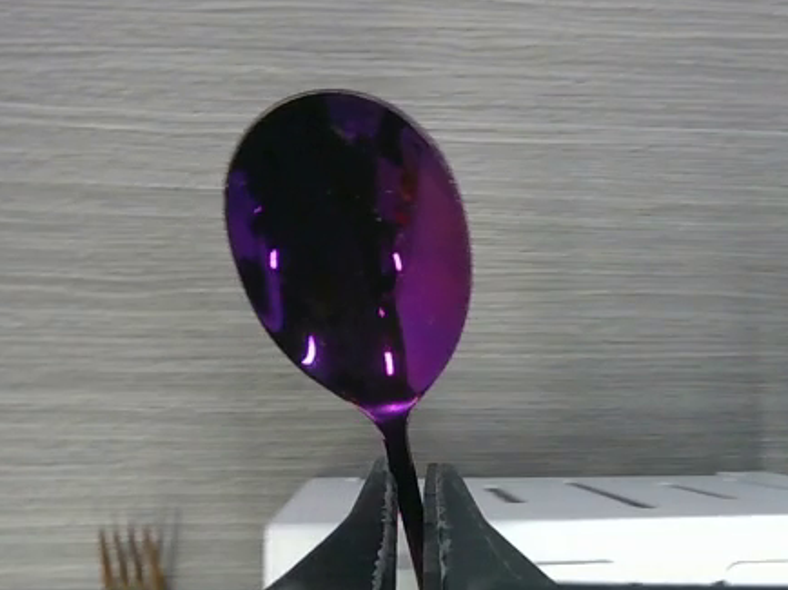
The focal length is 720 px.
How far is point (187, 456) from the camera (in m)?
0.281
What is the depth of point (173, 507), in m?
0.279
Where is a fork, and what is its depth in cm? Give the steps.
Position in the image: (131, 558)
Edge pixels: (102, 562), (161, 558)
Apparent size = √((161 - 102)² + (562 - 558)²) = 59 px
Actual size ≈ 2.3 cm
Distance from the camera = focal length × actual size / apparent size = 720 × 2.3 / 59 = 28.1 cm
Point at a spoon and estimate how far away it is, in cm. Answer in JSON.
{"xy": [345, 209], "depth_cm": 11.6}
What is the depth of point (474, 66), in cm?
30.0
